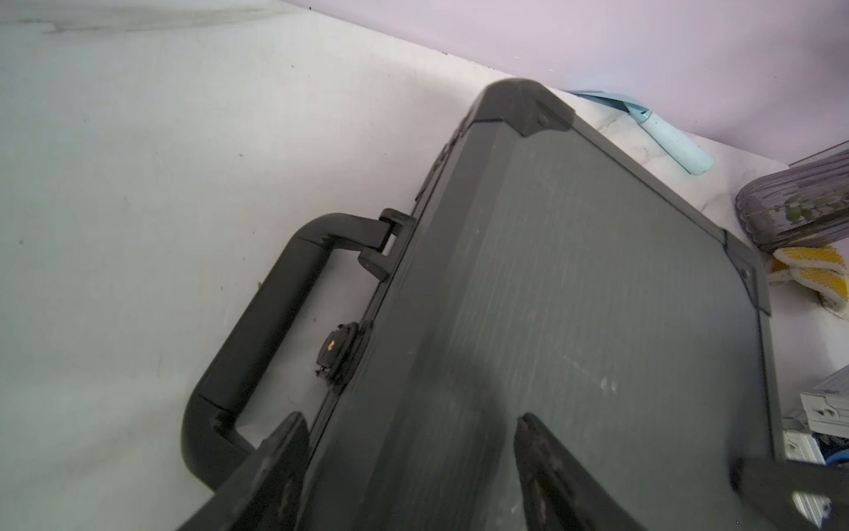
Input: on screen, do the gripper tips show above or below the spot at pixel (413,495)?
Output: Above.
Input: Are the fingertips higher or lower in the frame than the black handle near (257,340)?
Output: Lower.
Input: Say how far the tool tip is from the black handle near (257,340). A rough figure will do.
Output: About 0.09 m.
